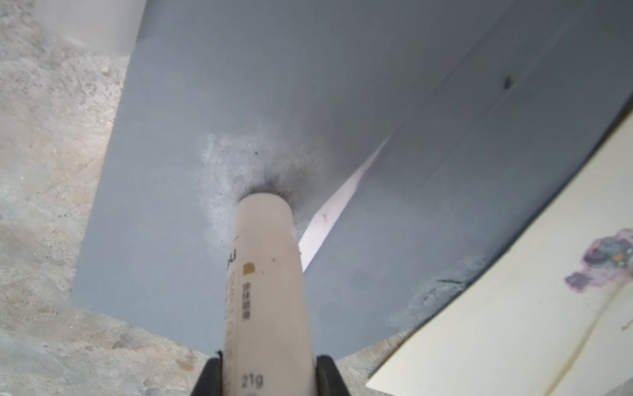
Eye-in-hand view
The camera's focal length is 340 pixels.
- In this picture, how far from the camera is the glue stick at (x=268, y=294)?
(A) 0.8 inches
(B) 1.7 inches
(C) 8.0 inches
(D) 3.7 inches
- D
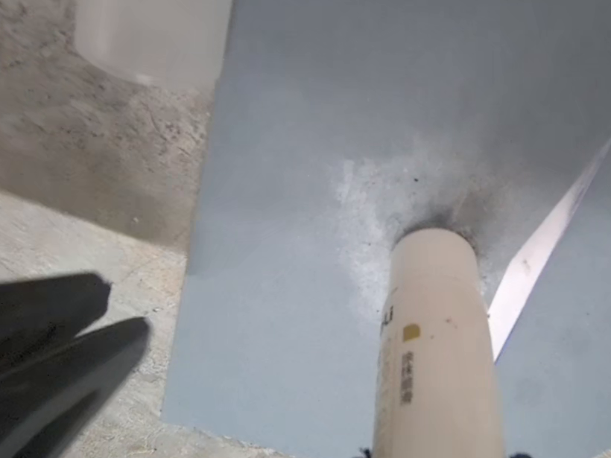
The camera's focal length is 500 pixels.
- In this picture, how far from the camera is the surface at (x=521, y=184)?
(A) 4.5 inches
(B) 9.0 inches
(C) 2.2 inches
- A
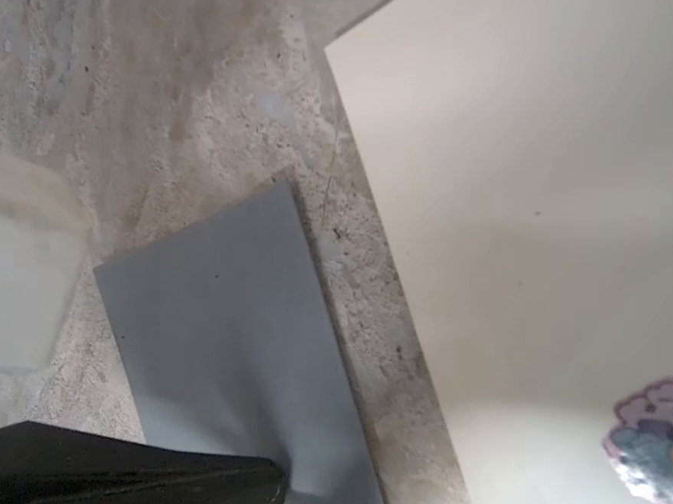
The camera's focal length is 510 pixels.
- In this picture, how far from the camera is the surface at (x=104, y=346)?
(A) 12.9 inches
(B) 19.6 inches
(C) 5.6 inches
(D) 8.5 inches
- D
